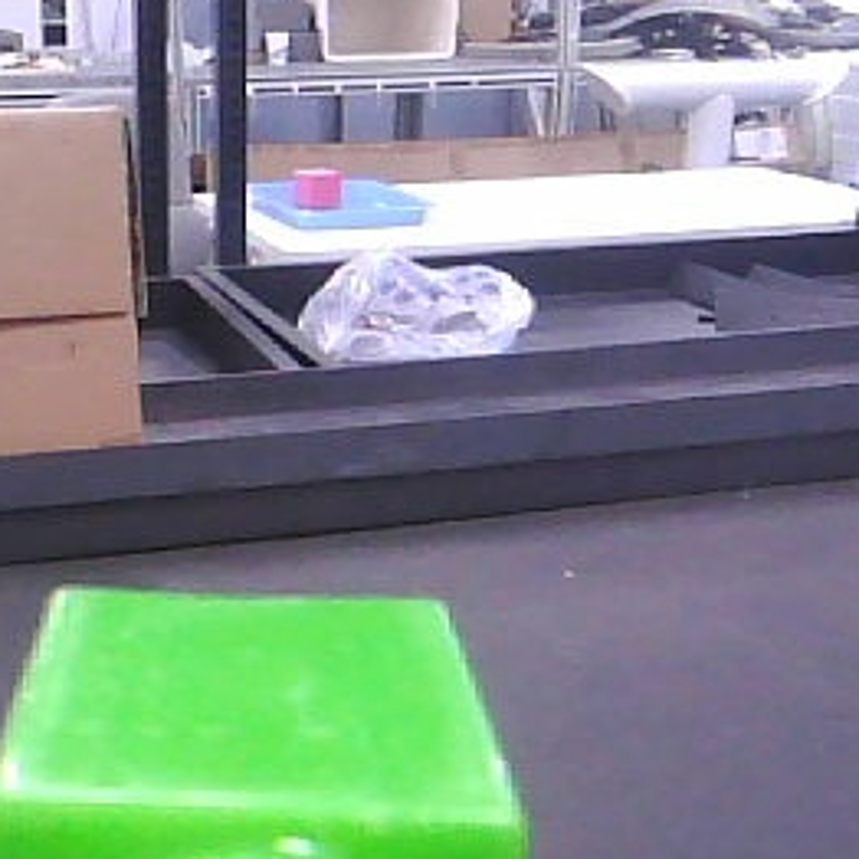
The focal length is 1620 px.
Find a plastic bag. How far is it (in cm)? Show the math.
Location: (388, 309)
Endpoints: (306, 308), (532, 308)
Size in pixels = 532 - 306 = 226 px
Real size ~ 24.7 cm
Depth = focal length * real size / size in pixels = 1620 * 24.7 / 226 = 177.1 cm
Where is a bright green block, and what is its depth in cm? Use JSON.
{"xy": [250, 818], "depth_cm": 8.8}
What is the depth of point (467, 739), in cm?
9.8
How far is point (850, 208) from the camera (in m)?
2.357
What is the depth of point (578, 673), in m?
0.880
